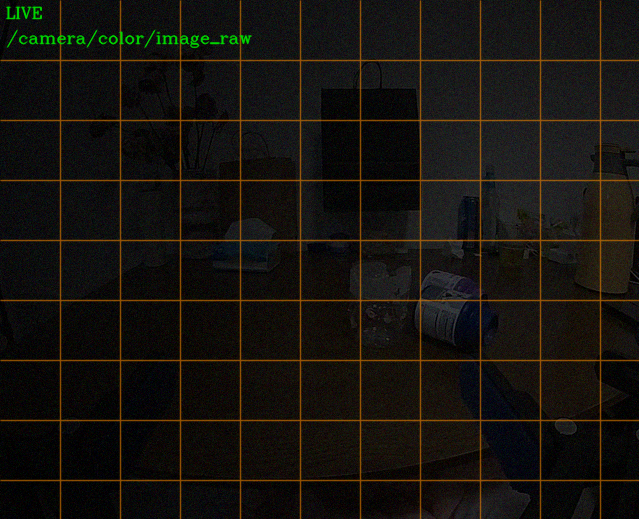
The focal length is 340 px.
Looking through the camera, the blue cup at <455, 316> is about 34 centimetres away.
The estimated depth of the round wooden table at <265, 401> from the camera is 28 centimetres.
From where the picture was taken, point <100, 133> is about 69 centimetres away.
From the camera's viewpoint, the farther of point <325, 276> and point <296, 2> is point <296, 2>.
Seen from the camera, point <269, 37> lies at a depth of 81 centimetres.
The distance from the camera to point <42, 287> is 93 centimetres.
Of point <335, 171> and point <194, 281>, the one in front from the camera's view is point <194, 281>.
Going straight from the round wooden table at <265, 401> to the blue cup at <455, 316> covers 22 centimetres.
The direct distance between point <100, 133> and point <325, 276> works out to 68 centimetres.
